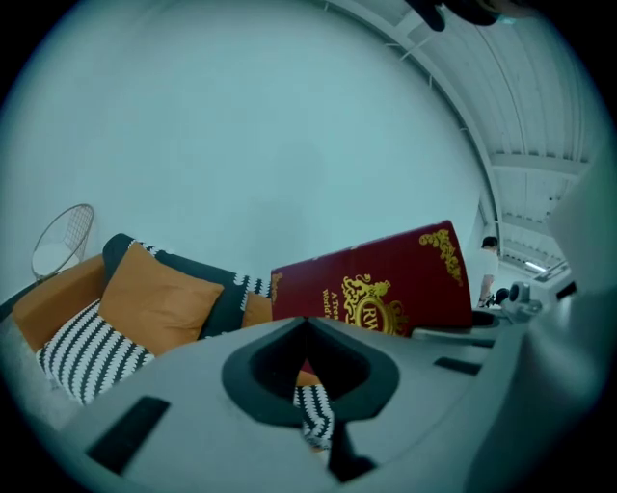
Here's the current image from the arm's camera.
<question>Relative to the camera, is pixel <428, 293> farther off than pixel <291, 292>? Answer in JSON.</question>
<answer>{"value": false}</answer>
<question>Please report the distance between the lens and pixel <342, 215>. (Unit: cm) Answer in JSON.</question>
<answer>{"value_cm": 75.7}</answer>
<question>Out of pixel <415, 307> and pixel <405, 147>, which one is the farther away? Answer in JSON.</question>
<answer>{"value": "pixel <405, 147>"}</answer>
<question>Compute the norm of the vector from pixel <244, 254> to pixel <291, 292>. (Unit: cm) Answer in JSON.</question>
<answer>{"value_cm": 53.3}</answer>
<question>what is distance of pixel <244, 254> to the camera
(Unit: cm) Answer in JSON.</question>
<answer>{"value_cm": 67.0}</answer>
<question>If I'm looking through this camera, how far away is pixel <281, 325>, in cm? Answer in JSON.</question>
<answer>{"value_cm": 9.0}</answer>
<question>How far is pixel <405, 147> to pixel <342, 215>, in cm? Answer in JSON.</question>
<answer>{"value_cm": 69.0}</answer>
